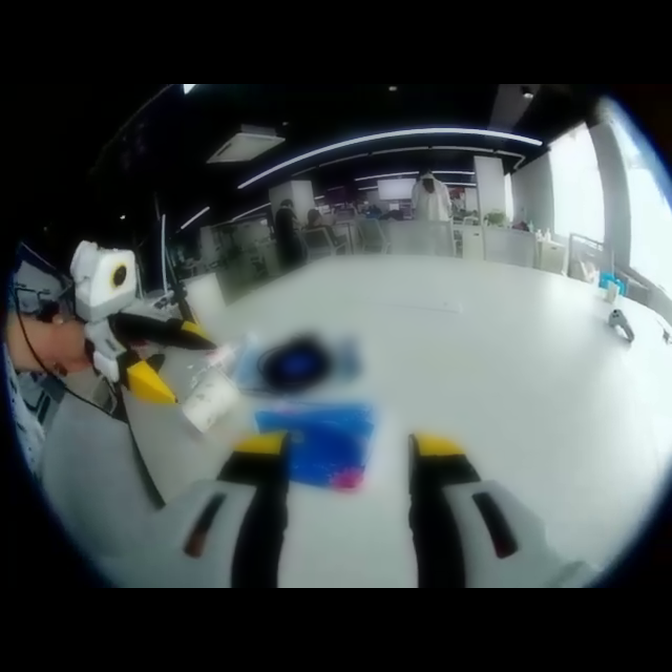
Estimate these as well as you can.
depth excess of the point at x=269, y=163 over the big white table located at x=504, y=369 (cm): 324
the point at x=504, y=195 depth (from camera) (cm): 330
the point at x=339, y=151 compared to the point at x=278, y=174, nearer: point at x=339, y=151
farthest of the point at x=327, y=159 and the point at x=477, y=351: point at x=327, y=159
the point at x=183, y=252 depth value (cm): 408
